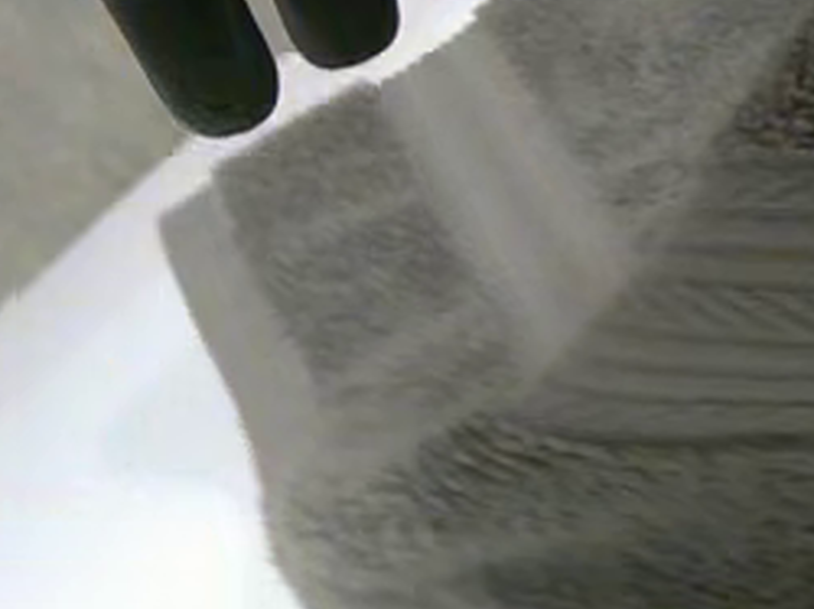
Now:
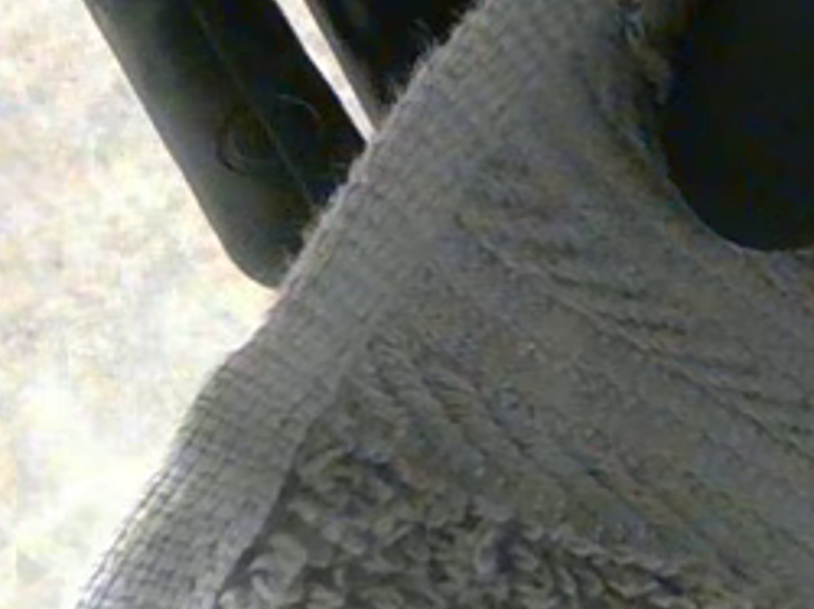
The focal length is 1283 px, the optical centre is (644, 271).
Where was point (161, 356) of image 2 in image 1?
out of view
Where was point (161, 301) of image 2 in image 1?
out of view
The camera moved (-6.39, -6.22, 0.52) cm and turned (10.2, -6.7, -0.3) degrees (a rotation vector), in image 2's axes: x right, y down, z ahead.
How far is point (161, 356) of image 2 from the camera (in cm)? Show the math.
Same point in image 1: out of view, so can't triangulate
Depth: about 61.6 cm
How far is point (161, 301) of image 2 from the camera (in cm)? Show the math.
Same point in image 1: out of view, so can't triangulate
Depth: about 61.3 cm
